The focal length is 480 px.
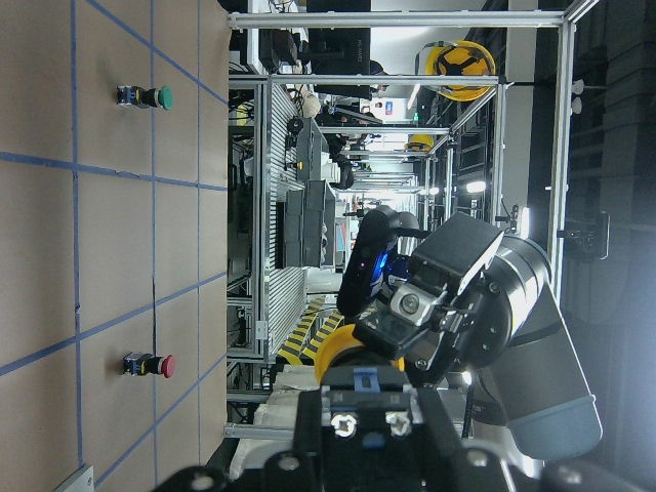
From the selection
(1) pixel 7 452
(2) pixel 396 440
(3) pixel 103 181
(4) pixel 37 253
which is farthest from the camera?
(3) pixel 103 181

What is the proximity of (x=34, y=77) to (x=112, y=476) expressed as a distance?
0.582 m

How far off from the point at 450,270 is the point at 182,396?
929 millimetres

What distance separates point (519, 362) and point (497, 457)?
0.343 meters

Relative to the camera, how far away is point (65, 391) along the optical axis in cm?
62.5

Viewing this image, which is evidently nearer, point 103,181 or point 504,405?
point 504,405

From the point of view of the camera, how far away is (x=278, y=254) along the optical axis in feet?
6.668

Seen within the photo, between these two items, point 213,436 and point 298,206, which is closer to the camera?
point 213,436

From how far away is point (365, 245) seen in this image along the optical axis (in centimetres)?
34.9

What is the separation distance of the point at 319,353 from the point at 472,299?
0.344 ft

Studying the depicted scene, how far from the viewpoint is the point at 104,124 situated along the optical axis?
72.5 centimetres

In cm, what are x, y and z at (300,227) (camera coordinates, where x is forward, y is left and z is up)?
(209.4, 15.2, 7.8)

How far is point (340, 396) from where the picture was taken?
139mm

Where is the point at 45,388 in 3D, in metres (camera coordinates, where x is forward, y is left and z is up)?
(0.588, 0.357, -0.177)

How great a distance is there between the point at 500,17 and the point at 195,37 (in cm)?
74.8

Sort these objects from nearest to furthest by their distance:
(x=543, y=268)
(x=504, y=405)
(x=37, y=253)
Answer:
(x=543, y=268)
(x=504, y=405)
(x=37, y=253)

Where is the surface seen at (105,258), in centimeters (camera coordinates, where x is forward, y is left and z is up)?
(72.8, 35.1, -2.1)

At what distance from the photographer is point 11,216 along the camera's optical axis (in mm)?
536

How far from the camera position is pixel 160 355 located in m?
0.913

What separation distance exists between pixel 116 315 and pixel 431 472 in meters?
0.743

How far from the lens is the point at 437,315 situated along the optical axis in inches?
9.32

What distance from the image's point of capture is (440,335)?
256 millimetres

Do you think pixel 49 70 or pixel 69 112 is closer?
pixel 49 70
